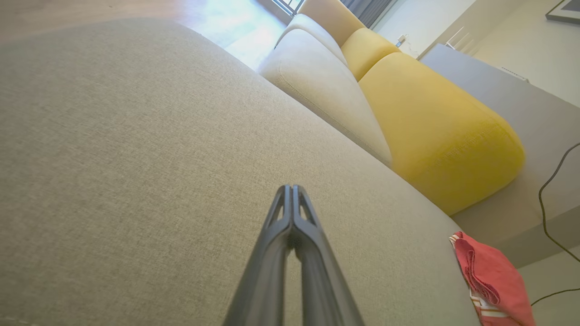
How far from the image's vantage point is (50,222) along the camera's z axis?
0.128 m

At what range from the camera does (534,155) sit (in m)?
0.742

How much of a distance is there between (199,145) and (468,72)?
157.3cm

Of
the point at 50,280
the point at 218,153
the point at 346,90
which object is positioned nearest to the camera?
the point at 50,280

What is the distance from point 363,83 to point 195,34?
55.21 inches

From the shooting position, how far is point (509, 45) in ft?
4.571

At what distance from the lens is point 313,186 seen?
295mm

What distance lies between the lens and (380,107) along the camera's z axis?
1.188m

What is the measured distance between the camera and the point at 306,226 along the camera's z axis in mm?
79

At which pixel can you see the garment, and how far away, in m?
[491, 280], 0.406 m

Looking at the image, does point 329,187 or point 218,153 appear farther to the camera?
point 329,187

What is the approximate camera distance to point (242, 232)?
19.9cm

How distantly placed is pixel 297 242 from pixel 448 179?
888mm

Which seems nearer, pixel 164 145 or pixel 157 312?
pixel 157 312

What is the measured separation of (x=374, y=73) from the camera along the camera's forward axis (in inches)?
58.83

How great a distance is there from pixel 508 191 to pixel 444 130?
325 mm

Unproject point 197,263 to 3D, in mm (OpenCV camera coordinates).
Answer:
(-70, 69, 166)

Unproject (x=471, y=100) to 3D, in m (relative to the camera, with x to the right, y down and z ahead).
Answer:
(0.668, -0.266, 0.790)
